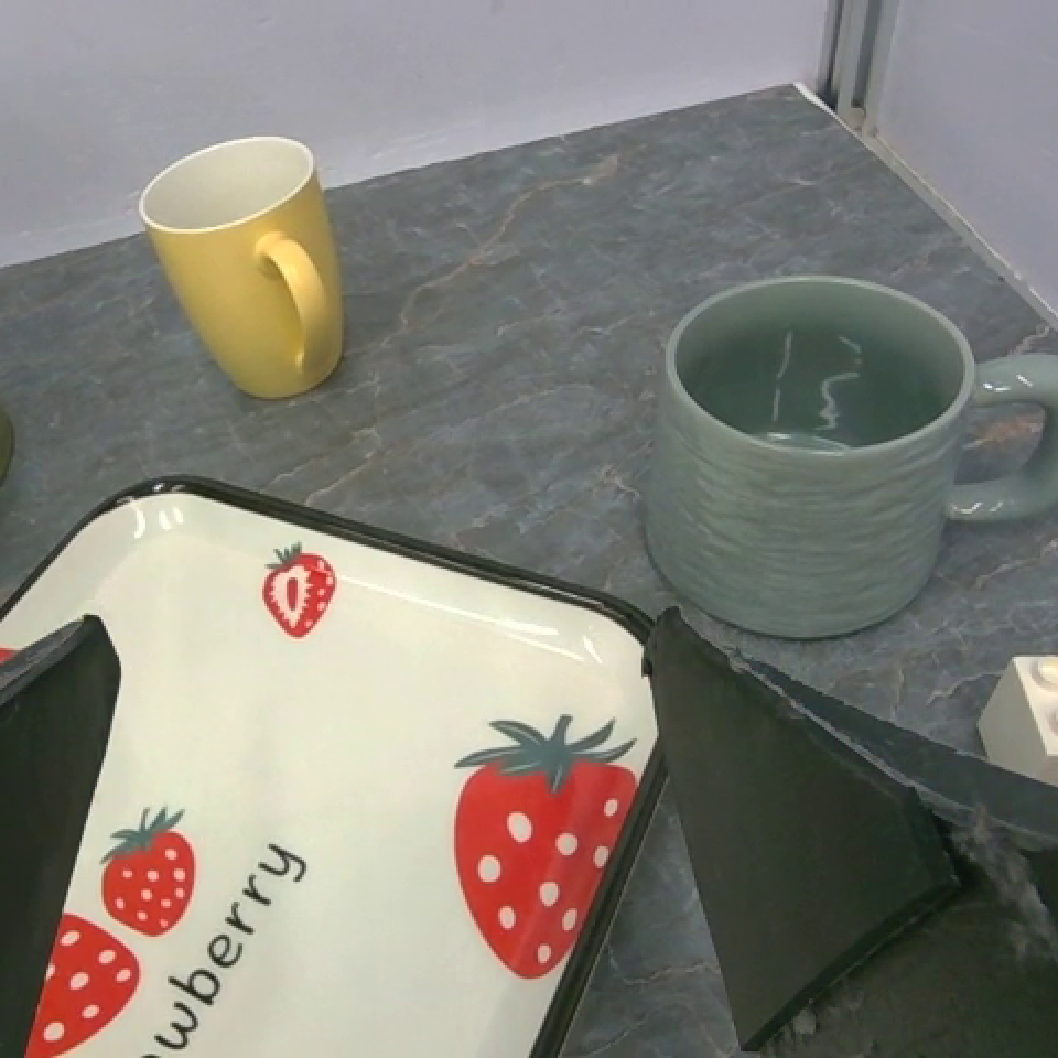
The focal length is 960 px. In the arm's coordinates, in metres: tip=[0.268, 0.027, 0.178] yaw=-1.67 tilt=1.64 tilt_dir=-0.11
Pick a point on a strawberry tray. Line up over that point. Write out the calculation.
Strawberry tray: at (378, 787)
Where the gripper would land: (497, 985)
Offset right in the picture ≈ -0.036 m
Offset up in the picture ≈ 0.065 m
Picture right, in the arm's axes = (cos(yaw), sin(yaw)) = (cos(-1.67), sin(-1.67)) = (-0.099, -0.995)
Picture up, in the arm's axes = (-sin(yaw), cos(yaw)) = (0.995, -0.099)
Move = offset right × picture right + offset up × picture up = -0.036 × (-0.099, -0.995) + 0.065 × (0.995, -0.099) = (0.068, 0.029) m
New position = tip + move = (0.268, 0.027) + (0.068, 0.029) = (0.336, 0.056) m
Distance to move = √(0.068² + 0.029²) = 0.074 m
Lined up before moving (within 0.02 m)? 0.074 ≥ 0.02, so no
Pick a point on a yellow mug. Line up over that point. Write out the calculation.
Yellow mug: at (247, 186)
Where the gripper would land: (497, 985)
Offset right in the picture ≈ -0.082 m
Offset up in the picture ≈ 0.331 m
Picture right, in the arm's axes = (cos(yaw), sin(yaw)) = (cos(-1.67), sin(-1.67)) = (-0.099, -0.995)
Picture up, in the arm's axes = (-sin(yaw), cos(yaw)) = (0.995, -0.099)
Move = offset right × picture right + offset up × picture up = -0.082 × (-0.099, -0.995) + 0.331 × (0.995, -0.099) = (0.337, 0.049) m
New position = tip + move = (0.268, 0.027) + (0.337, 0.049) = (0.605, 0.076) m
Distance to move = √(0.337² + 0.049²) = 0.341 m
Lined up before moving (within 0.02 m)? 0.341 ≥ 0.02, so no
